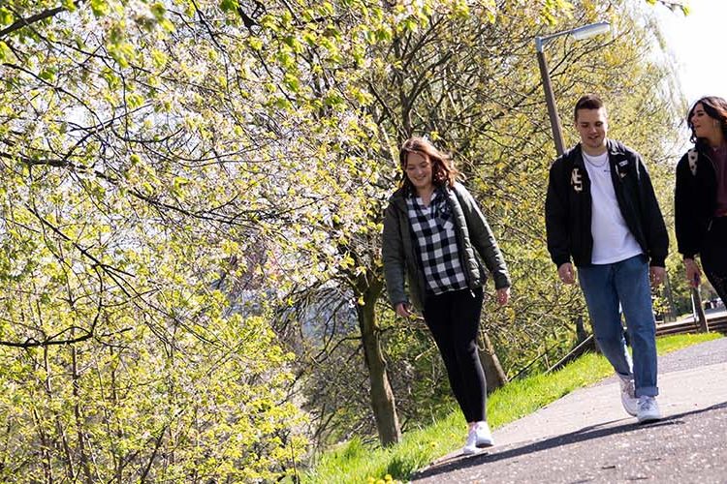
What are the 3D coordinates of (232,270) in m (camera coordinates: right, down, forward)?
(-1.34, 0.29, 11.23)

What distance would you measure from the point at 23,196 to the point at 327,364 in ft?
47.5

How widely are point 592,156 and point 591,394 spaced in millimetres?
4220

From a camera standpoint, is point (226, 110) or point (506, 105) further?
point (506, 105)

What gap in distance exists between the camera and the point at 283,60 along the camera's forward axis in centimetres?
754

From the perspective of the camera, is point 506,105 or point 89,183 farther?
point 506,105

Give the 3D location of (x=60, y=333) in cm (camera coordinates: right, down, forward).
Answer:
(-255, 77, 924)

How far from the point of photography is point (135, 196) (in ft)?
27.6

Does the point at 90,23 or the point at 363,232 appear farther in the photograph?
the point at 363,232

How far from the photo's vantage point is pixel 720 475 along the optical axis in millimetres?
4309

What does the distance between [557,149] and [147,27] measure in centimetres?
1170

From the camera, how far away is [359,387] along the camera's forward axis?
2480 centimetres

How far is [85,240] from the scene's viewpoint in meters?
10.6

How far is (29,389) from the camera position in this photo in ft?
36.1

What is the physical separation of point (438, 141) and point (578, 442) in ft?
38.7

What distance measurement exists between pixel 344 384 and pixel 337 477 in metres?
17.2

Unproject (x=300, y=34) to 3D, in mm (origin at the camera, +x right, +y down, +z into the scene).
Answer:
(-436, -1429, 7547)

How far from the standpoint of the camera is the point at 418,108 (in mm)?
18828

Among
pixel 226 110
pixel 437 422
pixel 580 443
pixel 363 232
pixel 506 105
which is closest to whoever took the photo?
pixel 580 443

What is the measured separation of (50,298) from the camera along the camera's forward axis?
996 centimetres

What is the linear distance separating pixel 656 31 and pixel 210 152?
18.7m

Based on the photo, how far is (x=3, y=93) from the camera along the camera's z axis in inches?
312

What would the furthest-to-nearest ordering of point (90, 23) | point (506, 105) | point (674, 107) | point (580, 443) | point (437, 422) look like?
point (674, 107), point (506, 105), point (437, 422), point (90, 23), point (580, 443)
